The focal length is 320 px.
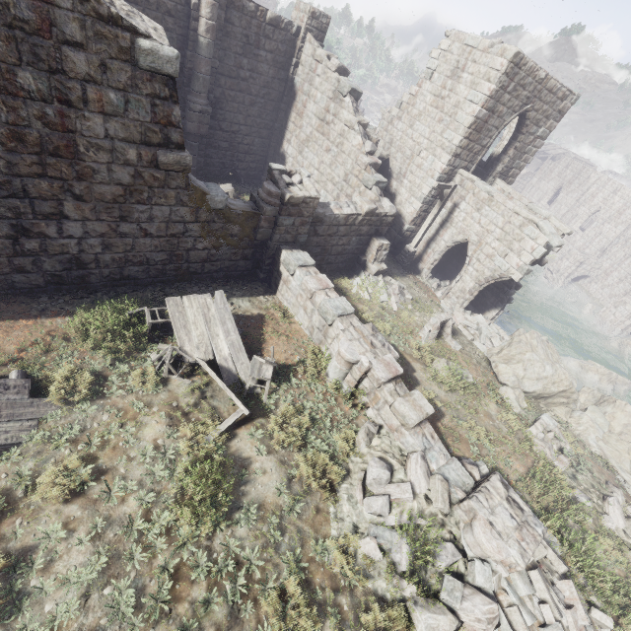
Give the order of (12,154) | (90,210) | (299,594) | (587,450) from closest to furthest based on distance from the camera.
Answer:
(299,594) → (12,154) → (90,210) → (587,450)

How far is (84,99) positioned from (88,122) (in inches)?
15.9

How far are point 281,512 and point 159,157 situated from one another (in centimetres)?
798

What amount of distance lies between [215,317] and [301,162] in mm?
11765

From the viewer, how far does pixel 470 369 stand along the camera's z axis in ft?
38.8

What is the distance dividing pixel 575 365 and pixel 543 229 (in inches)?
490

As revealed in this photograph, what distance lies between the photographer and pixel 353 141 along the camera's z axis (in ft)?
45.1

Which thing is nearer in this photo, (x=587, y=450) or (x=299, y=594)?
(x=299, y=594)

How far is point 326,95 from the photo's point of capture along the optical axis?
14531 millimetres

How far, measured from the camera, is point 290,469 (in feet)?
21.8

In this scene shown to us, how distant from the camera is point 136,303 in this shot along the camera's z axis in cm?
829

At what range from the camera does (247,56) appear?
48.3ft

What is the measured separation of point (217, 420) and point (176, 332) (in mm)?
2474

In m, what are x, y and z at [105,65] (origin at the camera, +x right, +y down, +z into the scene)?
(-3.80, -4.53, 5.72)

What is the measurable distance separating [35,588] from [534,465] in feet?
36.8

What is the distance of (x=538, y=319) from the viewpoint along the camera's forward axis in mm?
27375

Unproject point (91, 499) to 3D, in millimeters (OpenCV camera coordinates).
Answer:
(-3696, 3030, 5199)

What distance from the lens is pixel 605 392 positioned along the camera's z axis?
1988 centimetres

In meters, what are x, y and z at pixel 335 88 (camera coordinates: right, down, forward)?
(0.90, -10.13, 14.06)

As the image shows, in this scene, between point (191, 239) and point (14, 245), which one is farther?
point (191, 239)

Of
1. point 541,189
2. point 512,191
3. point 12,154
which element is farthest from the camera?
point 541,189

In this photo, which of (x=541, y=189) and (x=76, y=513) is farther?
(x=541, y=189)

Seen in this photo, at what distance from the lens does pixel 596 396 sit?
1509 cm
